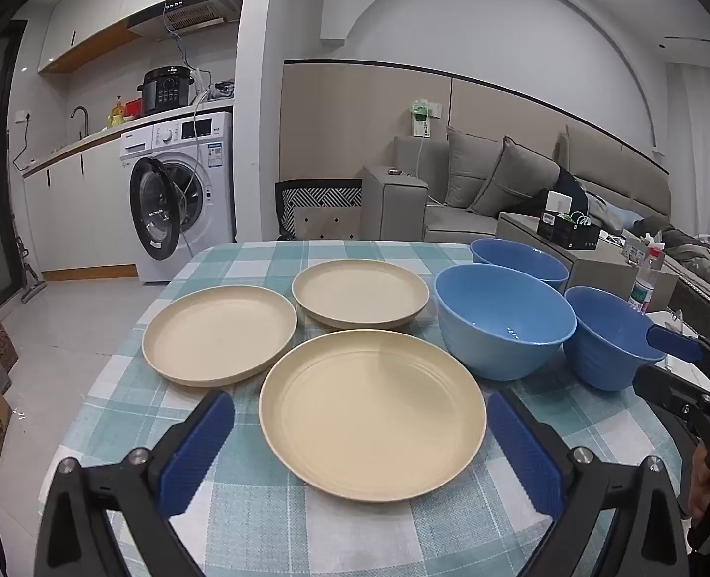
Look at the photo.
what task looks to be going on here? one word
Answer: Sorting
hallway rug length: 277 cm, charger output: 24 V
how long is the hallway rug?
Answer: 277 cm
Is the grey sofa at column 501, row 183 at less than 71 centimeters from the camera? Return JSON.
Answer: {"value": false}
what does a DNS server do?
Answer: Translates domain names to IP addresses
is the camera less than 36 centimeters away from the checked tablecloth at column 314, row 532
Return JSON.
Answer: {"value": true}
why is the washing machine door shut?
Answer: It isn't, the door is open.
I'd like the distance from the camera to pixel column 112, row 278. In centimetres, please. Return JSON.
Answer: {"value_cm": 147.8}
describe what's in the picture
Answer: Beige plates and blue bowls sit on a checked tablecloth between dark gripper jaws with blue pads, with a sofa and a washing machine in the background.
